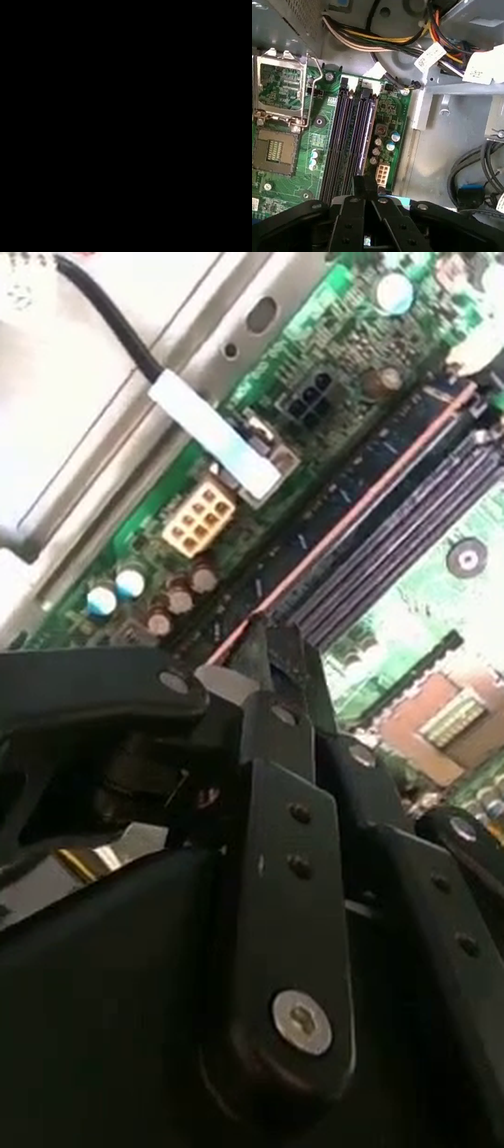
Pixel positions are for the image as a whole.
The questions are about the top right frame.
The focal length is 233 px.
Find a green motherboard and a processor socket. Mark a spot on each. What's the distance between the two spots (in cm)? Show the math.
Green motherboard: pixel (304, 164), depth: about 22.7 cm
Processor socket: pixel (274, 152), depth: about 22.5 cm
Gap across the image: about 3.1 cm
Depth gap = 22.7 - 22.5 = 0.2 cm
Distance = sqrt(gap across the image^2 + depth gap^2) = sqrt(3.1^2 + 0.2^2) = 3.1 cm
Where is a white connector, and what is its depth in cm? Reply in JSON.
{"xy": [383, 176], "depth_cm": 21.8}
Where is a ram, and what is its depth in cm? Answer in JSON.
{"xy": [363, 134], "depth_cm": 21.7}
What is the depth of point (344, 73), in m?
0.218
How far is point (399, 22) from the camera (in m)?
0.222
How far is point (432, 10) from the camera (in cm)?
16.4
